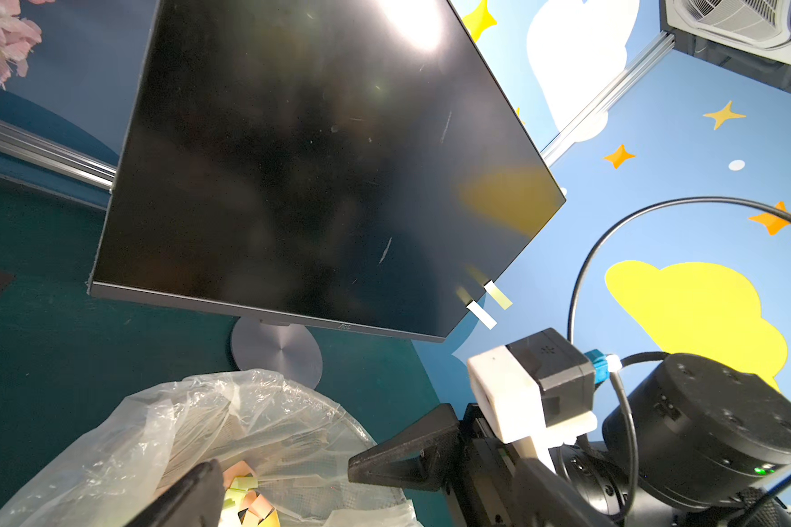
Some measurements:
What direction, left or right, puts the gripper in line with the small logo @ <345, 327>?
Left.
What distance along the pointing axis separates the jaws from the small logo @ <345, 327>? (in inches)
13.6 in.
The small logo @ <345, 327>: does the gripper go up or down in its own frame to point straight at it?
Down.
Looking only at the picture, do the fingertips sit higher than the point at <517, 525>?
Yes.
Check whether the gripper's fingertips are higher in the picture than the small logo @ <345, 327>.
No.
